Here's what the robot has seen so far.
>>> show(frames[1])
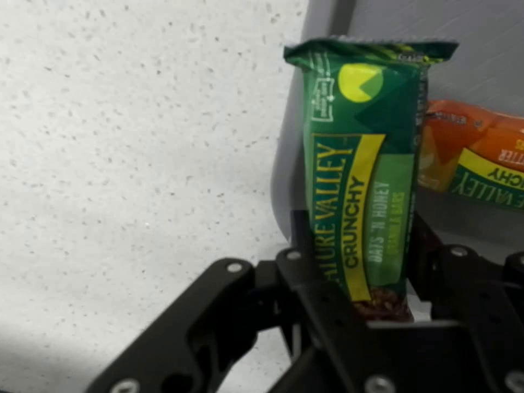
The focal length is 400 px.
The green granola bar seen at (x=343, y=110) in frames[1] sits 118 mm from the camera.
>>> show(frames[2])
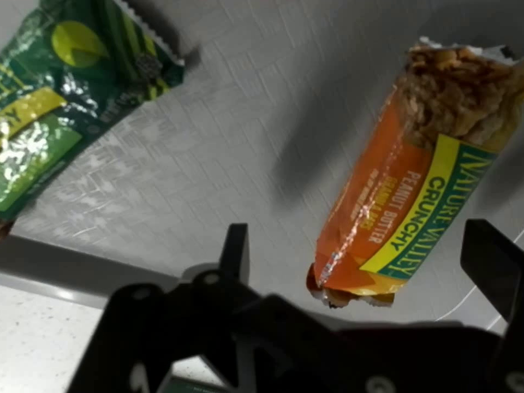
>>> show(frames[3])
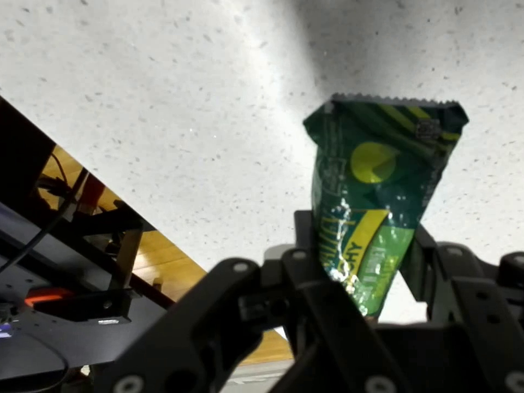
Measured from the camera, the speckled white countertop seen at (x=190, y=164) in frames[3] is 241 mm away.
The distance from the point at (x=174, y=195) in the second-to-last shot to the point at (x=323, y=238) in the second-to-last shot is 70 mm.
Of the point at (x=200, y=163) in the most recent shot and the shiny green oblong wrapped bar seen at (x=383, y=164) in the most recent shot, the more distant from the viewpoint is the point at (x=200, y=163) in the most recent shot.
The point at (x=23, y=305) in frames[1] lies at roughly 299 mm from the camera.
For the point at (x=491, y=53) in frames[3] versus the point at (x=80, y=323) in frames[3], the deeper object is the point at (x=80, y=323) in frames[3].
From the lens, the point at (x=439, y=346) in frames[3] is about 87 mm away.
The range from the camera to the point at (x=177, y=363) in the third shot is 83 mm.
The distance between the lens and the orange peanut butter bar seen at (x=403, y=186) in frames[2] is 142 mm.
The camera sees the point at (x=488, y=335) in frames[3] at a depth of 80 mm.
